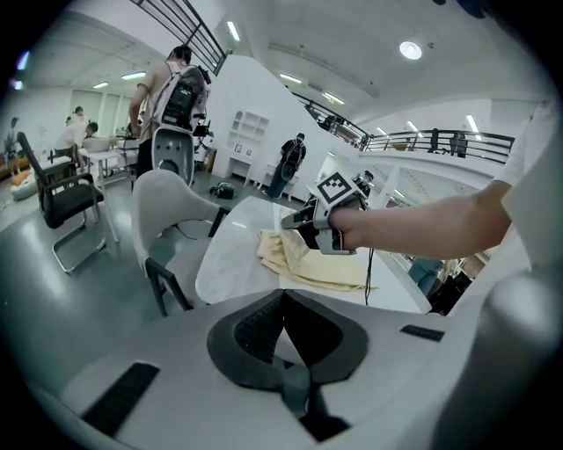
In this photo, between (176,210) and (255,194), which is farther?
(255,194)

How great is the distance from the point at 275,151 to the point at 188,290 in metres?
3.907

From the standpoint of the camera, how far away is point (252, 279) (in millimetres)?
291

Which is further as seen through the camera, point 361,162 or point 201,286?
point 361,162

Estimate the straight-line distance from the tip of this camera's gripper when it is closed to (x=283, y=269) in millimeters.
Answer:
243

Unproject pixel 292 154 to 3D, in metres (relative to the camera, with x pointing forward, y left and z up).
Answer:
(2.847, -0.228, 1.614)

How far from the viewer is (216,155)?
310.4 centimetres

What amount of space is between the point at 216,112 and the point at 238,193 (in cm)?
269.4

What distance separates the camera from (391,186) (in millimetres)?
3121

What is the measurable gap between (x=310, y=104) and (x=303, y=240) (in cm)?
653.8

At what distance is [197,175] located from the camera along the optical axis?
2796mm

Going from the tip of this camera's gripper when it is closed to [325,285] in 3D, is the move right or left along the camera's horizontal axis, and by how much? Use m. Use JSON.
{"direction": "right", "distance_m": 0.119}

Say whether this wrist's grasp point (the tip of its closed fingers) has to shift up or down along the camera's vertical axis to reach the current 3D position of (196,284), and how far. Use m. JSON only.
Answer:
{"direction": "down", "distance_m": 0.066}

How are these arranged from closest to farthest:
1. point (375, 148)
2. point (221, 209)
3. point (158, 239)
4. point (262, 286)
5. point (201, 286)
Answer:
point (201, 286) → point (262, 286) → point (221, 209) → point (158, 239) → point (375, 148)

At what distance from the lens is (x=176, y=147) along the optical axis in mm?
731

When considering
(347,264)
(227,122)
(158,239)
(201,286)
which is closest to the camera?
(201,286)

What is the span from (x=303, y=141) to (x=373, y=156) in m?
2.810

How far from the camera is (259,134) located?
3276 millimetres

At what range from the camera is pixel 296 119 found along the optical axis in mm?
3189

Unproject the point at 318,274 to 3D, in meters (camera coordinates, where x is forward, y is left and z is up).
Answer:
(0.374, -0.105, -0.150)

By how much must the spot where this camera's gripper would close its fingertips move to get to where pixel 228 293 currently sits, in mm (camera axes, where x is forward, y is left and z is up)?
(128, 116, -86)

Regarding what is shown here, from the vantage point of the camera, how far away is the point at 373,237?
0.648ft

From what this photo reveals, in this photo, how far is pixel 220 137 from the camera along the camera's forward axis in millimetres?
3233

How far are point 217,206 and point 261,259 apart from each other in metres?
0.519

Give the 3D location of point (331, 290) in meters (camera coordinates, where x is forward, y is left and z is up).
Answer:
(0.354, -0.142, -0.194)

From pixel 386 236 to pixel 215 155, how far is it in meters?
4.020

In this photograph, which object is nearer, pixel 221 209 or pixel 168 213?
pixel 168 213
